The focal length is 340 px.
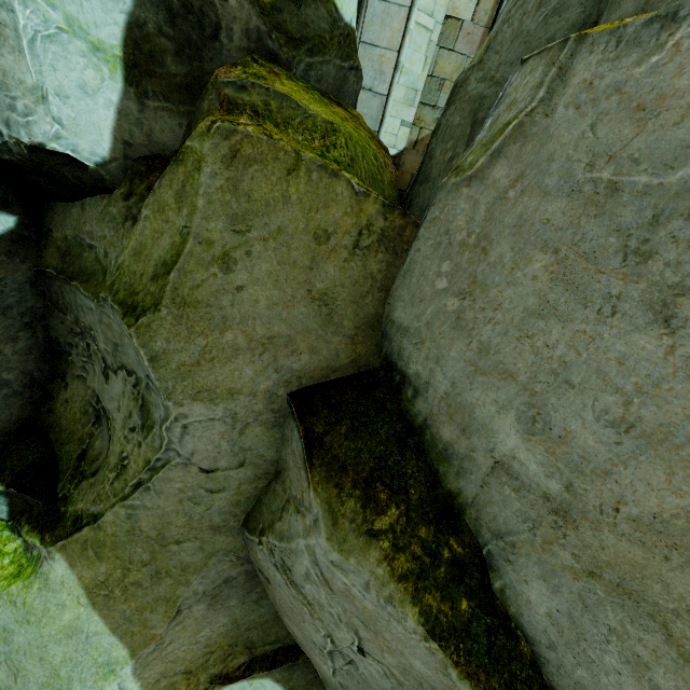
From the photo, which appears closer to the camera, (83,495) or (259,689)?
(83,495)

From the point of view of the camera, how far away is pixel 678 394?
122 cm

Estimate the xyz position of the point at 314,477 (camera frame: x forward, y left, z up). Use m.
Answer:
(2.11, 0.19, -0.81)

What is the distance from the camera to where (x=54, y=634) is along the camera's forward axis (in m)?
2.82

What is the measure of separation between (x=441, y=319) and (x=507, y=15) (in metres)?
2.36

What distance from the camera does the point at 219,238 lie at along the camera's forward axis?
86.3 inches

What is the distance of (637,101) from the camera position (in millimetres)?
1203

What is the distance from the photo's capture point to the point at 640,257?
1.28 metres

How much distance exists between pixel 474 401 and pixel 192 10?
335cm

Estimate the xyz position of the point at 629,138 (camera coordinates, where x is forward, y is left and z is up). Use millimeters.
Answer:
(1229, -1012, 736)

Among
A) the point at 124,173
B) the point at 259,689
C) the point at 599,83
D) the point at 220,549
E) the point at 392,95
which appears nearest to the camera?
the point at 599,83

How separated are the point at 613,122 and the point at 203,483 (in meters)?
3.09

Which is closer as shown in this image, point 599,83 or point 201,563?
point 599,83

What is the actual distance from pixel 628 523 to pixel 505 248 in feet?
4.11

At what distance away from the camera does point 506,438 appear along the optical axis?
70.1 inches

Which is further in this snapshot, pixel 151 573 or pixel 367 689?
pixel 151 573

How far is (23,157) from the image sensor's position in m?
2.17

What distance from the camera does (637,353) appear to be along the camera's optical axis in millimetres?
1319

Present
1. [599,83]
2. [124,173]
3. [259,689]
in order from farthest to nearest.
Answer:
[259,689] → [124,173] → [599,83]

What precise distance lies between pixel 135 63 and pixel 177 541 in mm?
3501

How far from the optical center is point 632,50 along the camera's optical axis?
4.00 feet

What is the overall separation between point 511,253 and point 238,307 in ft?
5.33

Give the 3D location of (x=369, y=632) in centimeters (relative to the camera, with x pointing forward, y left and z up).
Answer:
(208, -15, -173)
